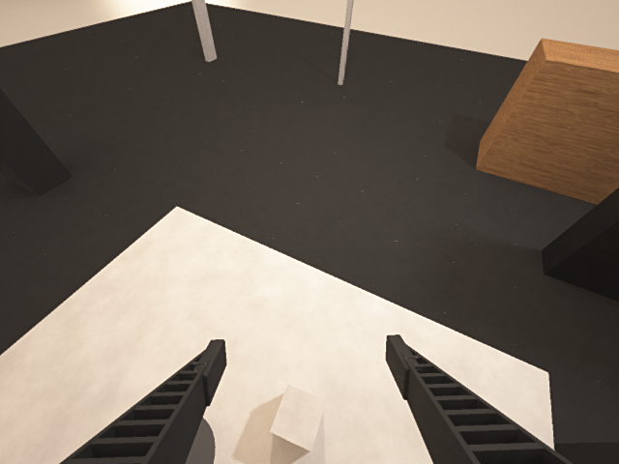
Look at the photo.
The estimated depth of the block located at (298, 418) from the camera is 1 foot.
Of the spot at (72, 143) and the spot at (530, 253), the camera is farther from the spot at (72, 143).
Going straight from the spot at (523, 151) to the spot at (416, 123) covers 3 feet.
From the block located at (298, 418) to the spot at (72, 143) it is 8 feet.
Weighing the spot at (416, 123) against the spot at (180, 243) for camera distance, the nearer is the spot at (180, 243).
